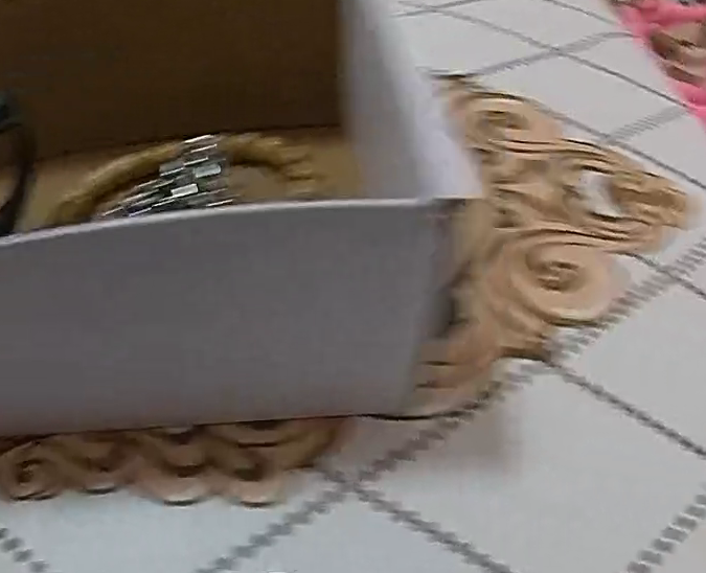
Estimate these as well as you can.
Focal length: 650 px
How far from the camera would you say the spot at pixel 42,249 is?
(1) 0.056 m (2) 0.176 m (3) 0.032 m (4) 0.100 m
4
Which one is deeper in the image, the spot at pixel 688,394 or the spot at pixel 652,89?
(1) the spot at pixel 688,394 (2) the spot at pixel 652,89
2
From this vantage point, how far off is the spot at pixel 347,189?
(1) 0.827 m (2) 0.204 m (3) 1.664 m (4) 0.411 m
2
What's the distance between the spot at pixel 347,189 and the spot at pixel 240,447?
(1) 0.026 m (2) 0.091 m (3) 0.049 m
2
Tell me the distance from the viewpoint to the spot at pixel 240,447.
(1) 0.254 m (2) 0.152 m
2
Tell me the distance from the camera to the spot at pixel 364,336.
(1) 0.421 m (2) 0.285 m (3) 0.193 m (4) 0.131 m
4
What is the direct line distance between the spot at pixel 42,249 and the spot at pixel 688,394?
(1) 0.110 m (2) 0.254 m (3) 0.167 m (4) 0.072 m
3
how about the spot at pixel 699,463, is it farther than 0.37 m from the camera
(1) Yes (2) No
2
